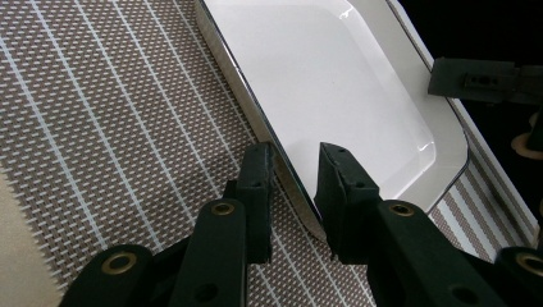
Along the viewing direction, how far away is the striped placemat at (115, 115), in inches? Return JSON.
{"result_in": 3.7}
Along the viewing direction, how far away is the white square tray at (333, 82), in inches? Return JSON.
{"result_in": 6.4}
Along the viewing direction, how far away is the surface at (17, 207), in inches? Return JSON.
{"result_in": 2.9}
